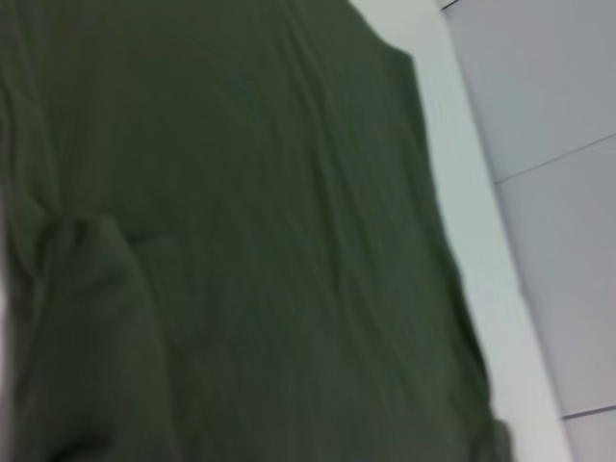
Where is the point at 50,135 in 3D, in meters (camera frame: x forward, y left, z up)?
(0.230, 0.098, 0.039)

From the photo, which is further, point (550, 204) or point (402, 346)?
point (550, 204)

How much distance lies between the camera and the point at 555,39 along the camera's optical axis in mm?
1014

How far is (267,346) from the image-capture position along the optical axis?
0.303 metres

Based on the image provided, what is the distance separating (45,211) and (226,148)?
0.141 meters

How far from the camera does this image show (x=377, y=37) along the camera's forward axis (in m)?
0.689

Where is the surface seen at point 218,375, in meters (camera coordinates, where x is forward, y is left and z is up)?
(0.264, 0.037, -0.063)

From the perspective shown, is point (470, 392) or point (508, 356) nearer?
point (470, 392)

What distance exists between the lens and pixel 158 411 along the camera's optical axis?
20.3cm

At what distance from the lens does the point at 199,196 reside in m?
0.300

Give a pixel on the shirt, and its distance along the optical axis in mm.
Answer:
(241,241), 317 mm

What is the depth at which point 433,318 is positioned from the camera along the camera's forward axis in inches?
20.77

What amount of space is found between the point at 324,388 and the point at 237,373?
78 mm

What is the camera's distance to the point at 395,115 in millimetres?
644

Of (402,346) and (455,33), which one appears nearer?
(402,346)

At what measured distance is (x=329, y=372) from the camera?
34.8cm

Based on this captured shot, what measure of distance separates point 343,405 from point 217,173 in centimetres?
15.5

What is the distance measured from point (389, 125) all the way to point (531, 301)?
0.456 m
